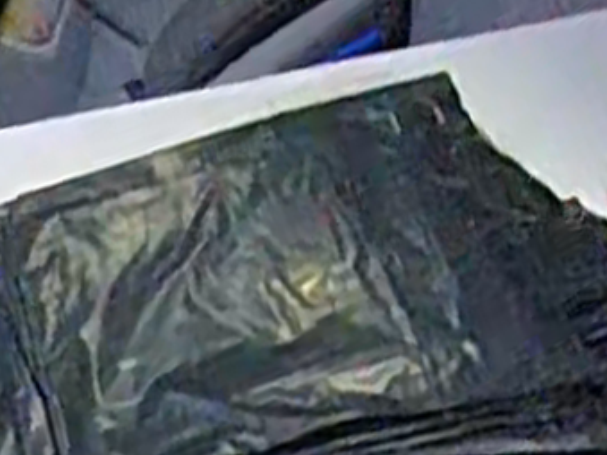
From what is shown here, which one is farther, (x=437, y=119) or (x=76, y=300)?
(x=437, y=119)

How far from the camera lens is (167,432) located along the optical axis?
0.445 meters

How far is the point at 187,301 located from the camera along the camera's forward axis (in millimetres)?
489

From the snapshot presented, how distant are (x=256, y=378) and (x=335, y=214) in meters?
0.089

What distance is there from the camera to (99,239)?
1.681 ft

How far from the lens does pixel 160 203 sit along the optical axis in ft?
1.723

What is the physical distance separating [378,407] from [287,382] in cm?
3.3

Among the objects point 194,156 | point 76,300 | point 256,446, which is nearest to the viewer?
point 256,446

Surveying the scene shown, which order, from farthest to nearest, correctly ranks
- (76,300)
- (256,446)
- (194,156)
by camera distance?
(194,156) > (76,300) > (256,446)

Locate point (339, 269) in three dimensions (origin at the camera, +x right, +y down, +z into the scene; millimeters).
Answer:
(14, 16, 502)

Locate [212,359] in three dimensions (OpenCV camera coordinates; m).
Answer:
(-0.033, 0.047, 0.471)

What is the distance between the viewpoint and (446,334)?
0.474m

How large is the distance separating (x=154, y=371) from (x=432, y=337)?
0.327 feet

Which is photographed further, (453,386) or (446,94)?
(446,94)

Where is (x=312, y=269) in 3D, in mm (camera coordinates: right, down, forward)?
(3, 16, 502)

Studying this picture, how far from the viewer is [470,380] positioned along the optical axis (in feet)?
1.520

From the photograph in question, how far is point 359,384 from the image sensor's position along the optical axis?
46.0 cm

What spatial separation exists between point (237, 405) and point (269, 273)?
0.207ft

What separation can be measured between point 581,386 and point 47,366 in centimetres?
19.1

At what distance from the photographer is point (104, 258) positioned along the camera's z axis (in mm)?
507

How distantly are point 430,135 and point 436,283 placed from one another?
0.089 m

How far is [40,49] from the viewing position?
4.672ft
